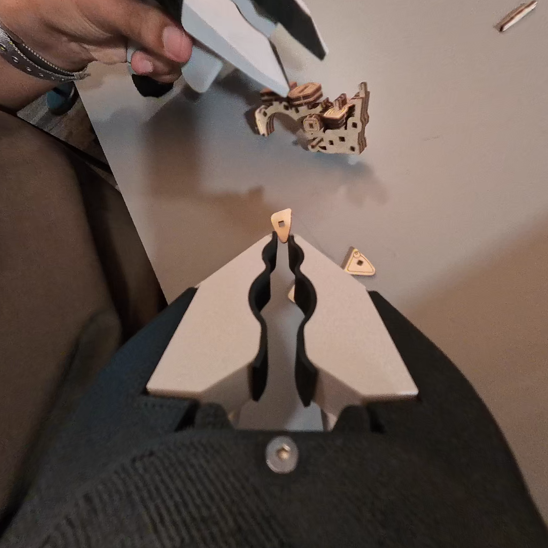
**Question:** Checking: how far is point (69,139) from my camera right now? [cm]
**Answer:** The camera is 144.4 cm from point (69,139).

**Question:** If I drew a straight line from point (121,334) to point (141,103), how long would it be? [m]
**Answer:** 0.222 m

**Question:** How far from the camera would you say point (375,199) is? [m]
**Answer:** I'd say 0.178 m.

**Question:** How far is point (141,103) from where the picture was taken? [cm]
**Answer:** Its depth is about 27.5 cm.

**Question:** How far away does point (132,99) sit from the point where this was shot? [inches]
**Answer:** Close to 11.1 in.

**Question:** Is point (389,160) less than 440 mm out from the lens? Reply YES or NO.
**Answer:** YES

